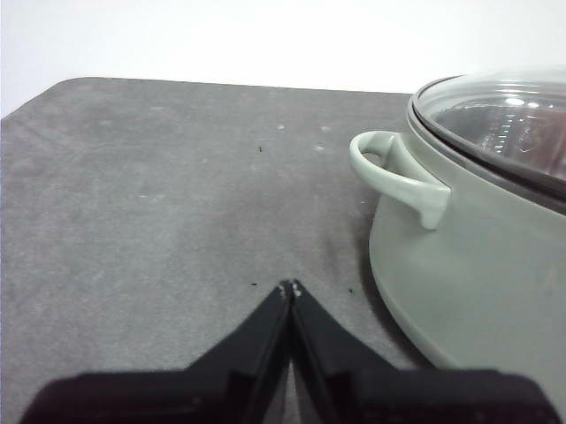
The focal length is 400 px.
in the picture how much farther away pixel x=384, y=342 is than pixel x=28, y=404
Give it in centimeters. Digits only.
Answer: 5.2
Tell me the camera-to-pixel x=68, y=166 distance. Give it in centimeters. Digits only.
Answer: 43.2
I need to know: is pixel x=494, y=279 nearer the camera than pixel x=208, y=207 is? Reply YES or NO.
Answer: YES
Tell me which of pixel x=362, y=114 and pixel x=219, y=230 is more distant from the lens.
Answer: pixel x=362, y=114
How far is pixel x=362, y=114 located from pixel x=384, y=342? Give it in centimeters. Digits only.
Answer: 44.7
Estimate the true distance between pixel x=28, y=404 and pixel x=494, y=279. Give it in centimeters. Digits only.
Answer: 24.5
